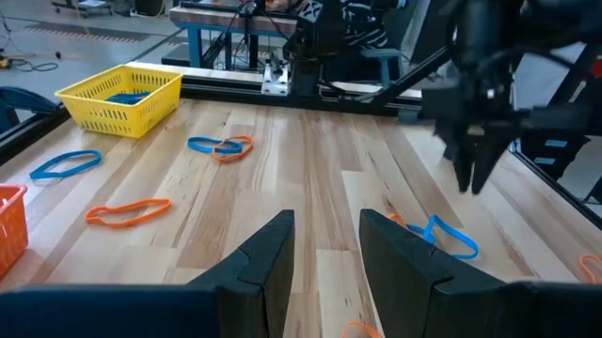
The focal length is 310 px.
In this picture, how far from the camera is the spot at (303, 55)? Use centimeters. Answer: Its depth is about 53.3 cm.
In this picture, how far from the camera is the spot at (331, 49)? Use centimeters. Answer: Its depth is about 52.0 cm.
In this picture, how far from the camera is the spot at (533, 167)? Use centimeters. Answer: Its depth is about 48.8 cm.
In this picture, how far from the camera is the spot at (446, 153)? Use centimeters. Answer: Its depth is about 48.6 cm.
In this picture, how far from the camera is the spot at (252, 286)? Use centimeters. Answer: Its depth is about 5.6 cm.
